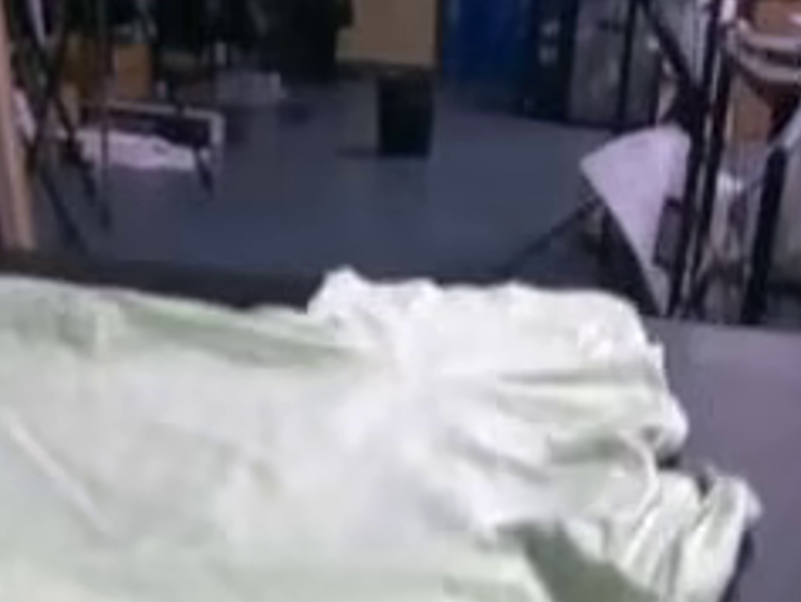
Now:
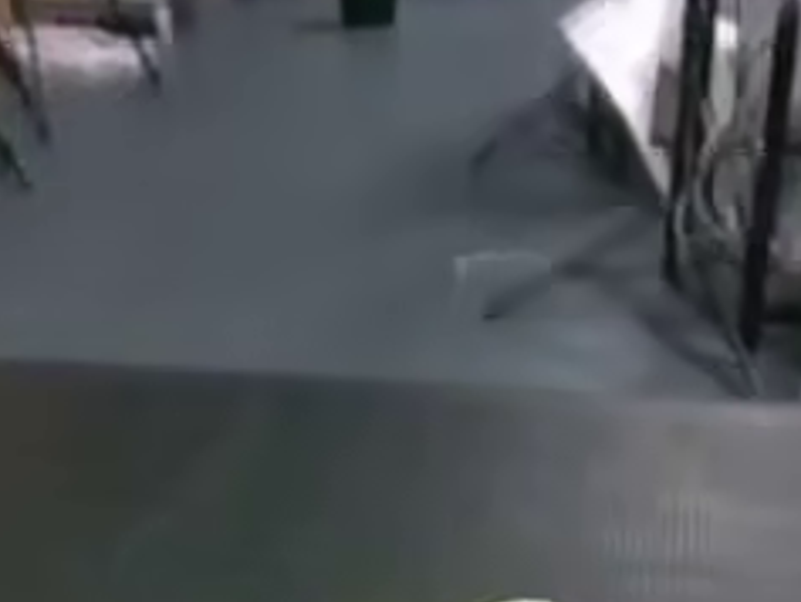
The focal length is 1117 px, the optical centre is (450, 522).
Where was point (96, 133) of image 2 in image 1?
[153, 226]
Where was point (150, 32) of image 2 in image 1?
[206, 144]
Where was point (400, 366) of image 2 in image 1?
hidden
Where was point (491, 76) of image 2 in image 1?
[514, 206]
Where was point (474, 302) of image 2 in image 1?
hidden
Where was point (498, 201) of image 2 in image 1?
hidden
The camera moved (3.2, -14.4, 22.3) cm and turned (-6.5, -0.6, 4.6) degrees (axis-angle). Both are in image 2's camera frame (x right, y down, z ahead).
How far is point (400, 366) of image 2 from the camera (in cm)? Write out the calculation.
Match in image 1: hidden, so can't triangulate
Depth by eye ≈ 215.6 cm
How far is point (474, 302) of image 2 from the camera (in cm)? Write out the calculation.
Match in image 1: hidden, so can't triangulate
Depth by eye ≈ 238.4 cm
